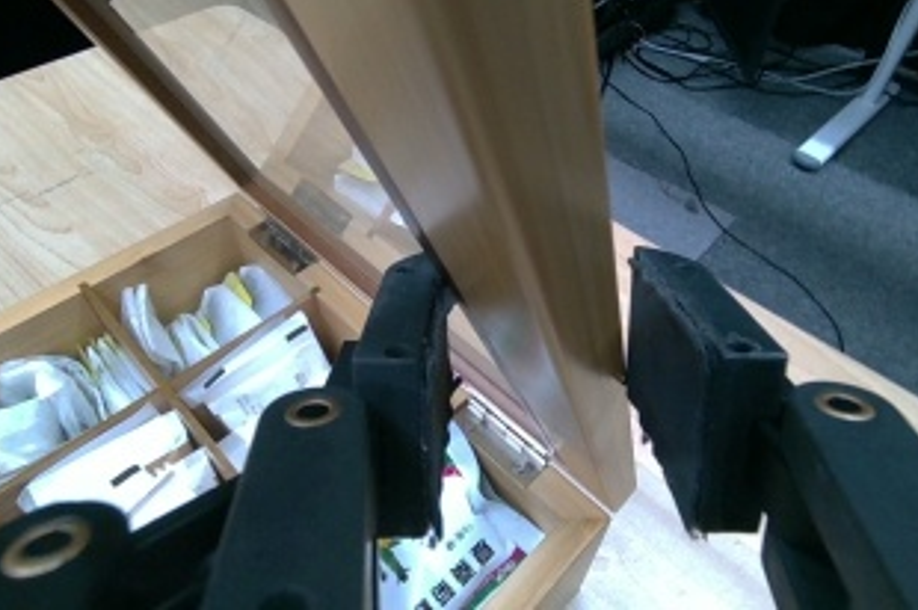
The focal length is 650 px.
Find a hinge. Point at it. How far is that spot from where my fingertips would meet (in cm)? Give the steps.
Where the fingertips would meet: pixel (538, 292), depth ≈ 11.2 cm
Hinge: pixel (516, 454), depth ≈ 22.9 cm
Ahead = object depth - fingertip depth = 22.9 - 11.2 = 11.7 cm
Right of the fingertips ≈ 0.2 cm
Down from the fingertips ≈ 6.5 cm
Straight-line distance = √(ahead² + right² + down²) = √(11.7² + 0.2² + 6.5²) = 13.4 cm
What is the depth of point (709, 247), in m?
1.36
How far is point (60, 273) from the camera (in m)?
0.37
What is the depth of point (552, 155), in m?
0.06
